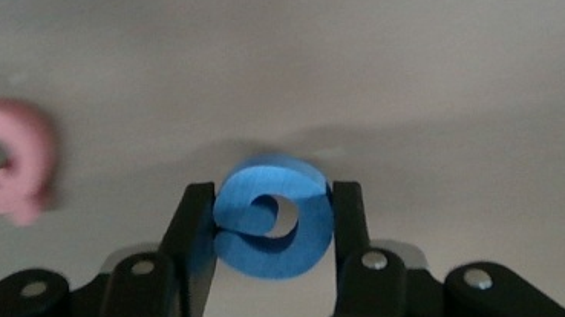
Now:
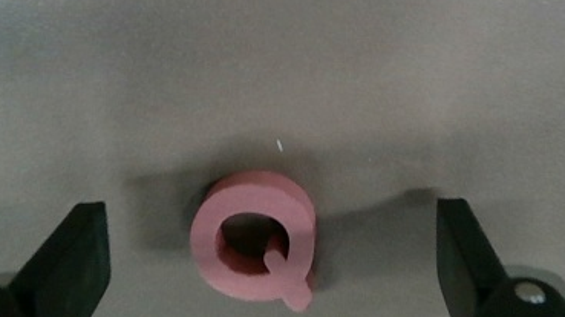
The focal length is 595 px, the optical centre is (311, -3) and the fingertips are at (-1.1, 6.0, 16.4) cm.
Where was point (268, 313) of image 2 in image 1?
out of view
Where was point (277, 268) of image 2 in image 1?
[3, 187]
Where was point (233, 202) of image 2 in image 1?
out of view
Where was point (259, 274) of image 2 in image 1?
out of view
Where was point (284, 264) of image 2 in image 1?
[9, 183]
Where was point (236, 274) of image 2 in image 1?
out of view
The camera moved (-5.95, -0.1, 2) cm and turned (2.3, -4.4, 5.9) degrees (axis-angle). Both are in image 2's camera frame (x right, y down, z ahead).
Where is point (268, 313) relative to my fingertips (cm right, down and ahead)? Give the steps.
Match in image 1: out of view, so can't triangulate
Depth: about 16.2 cm
Right of the camera = (x - centre x) * depth / focal length = (268 - 311) * 16.2 / 595 = -1.2 cm
Down from the camera = (y - centre y) * depth / focal length = (313 - (-3)) * 16.2 / 595 = 8.6 cm
Offset = (right, down, depth) - fingertips = (-1.2, 8.6, 16.2) - (-1.1, 6.0, 16.4) = (-0.1, 2.6, -0.2) cm
Would closing now pinch that exact spot? no
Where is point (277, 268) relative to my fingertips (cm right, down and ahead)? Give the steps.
Match in image 1: (3, 187)
Lens distortion: small
Without the rotation = (3, 187) rotated by (-2.3, 4.4, -5.9) degrees = (76, 234)
Shift in x = 76 - 277 = -201 px
Pixels from centre = 76 - 311 = -235 px
Depth = (focal length * move right - pixels from centre * move ahead) / shift = (595 * (-5.95) - (-235) * 2) / (-201) = (-3540.25 - (-470)) / (-201) = -3070.25 / (-201) = 15.3 cm
Right of the camera = (x - centre x) * depth / focal length = (277 - 311) * 15.3 / 595 = -0.9 cm
Down from the camera = (y - centre y) * depth / focal length = (268 - (-3)) * 15.3 / 595 = 7.0 cm
Offset = (right, down, depth) - fingertips = (-0.9, 7.0, 15.3) - (-1.1, 6.0, 16.4) = (0.2, 1.0, -1.1) cm
Would closing now pinch that exact spot? yes
